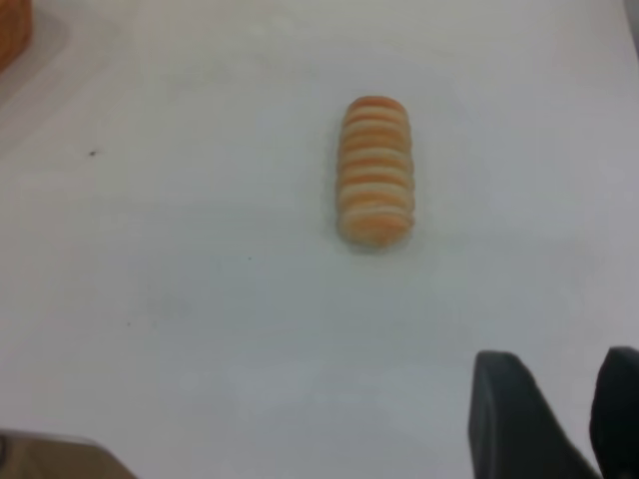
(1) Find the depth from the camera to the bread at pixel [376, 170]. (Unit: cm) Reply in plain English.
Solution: In this image, the depth of the bread at pixel [376, 170] is roughly 47.9 cm.
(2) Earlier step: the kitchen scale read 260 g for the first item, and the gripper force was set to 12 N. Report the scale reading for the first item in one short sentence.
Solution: The scale read 260 g for the first item.
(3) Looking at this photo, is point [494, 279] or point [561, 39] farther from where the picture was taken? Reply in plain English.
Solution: Depth comparison of point [494, 279] and point [561, 39]: the farther is point [561, 39].
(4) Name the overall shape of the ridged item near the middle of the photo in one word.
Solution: Oblong
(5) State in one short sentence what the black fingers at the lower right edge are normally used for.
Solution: They are normally used for gripping and picking up objects.
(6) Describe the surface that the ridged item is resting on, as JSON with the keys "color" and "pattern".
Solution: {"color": "white", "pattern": "plain"}
